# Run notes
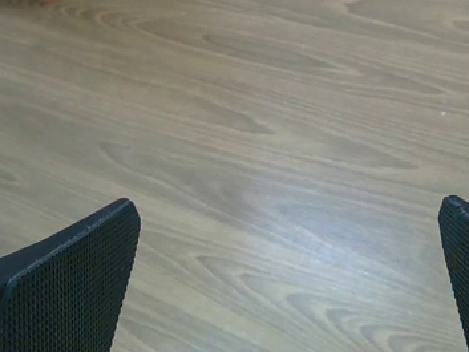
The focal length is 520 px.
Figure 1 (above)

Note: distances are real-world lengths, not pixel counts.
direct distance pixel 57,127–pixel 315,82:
29.3 centimetres.
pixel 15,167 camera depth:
60.1 centimetres.
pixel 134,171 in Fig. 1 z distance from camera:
53.3 centimetres.
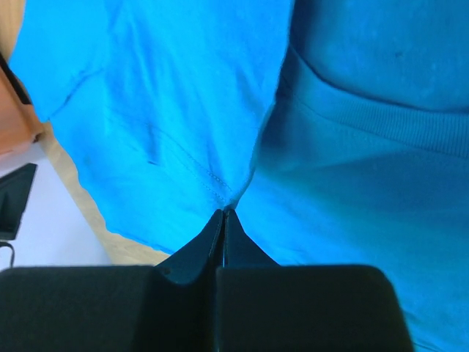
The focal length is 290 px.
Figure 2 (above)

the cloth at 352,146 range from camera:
13.3 centimetres.
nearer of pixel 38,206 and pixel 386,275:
Pixel 386,275.
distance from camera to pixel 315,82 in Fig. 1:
48.4 centimetres.
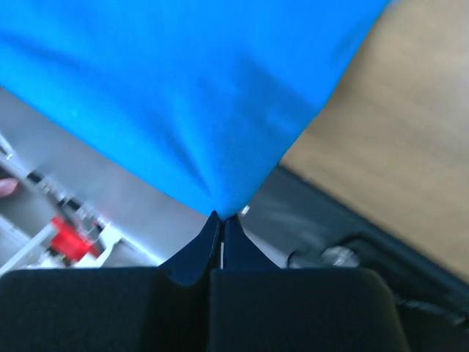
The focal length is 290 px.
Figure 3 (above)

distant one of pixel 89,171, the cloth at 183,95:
Pixel 89,171.
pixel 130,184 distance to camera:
41.0 centimetres.
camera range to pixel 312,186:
21.5 centimetres.
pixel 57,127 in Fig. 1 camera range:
59.8 centimetres.
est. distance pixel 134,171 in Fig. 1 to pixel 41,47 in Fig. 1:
24.1 centimetres.
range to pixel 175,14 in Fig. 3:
14.9 centimetres.
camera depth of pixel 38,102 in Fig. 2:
48.6 centimetres.
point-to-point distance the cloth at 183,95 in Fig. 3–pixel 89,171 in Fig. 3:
36.5 centimetres.
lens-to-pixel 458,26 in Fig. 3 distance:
10.7 centimetres.
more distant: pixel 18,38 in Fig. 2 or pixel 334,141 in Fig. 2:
Pixel 18,38 in Fig. 2.
